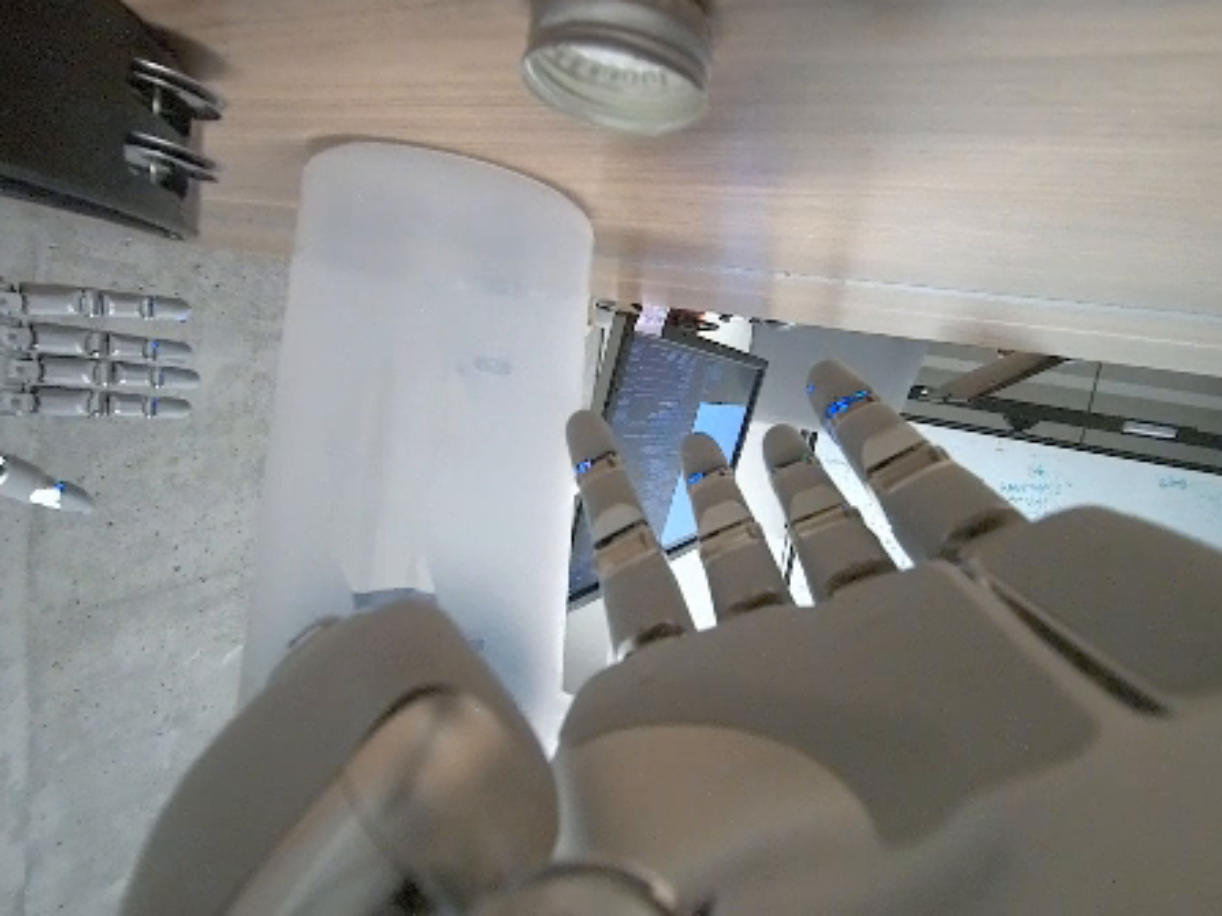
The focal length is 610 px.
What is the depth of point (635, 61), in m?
0.110
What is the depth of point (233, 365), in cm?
102.5
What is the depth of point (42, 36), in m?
0.137
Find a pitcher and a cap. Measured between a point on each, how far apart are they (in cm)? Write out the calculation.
Pitcher: at (422, 425), depth ≈ 24.3 cm
Cap: at (616, 42), depth ≈ 10.7 cm
Gap in the image plane ≈ 9.6 cm
Depth gap = 24.3 − 10.7 = 13.6 cm
Straight-line distance = √(gap in the image plane² + depth gap²) = √(9.6² + 13.6²) = 16.6 cm
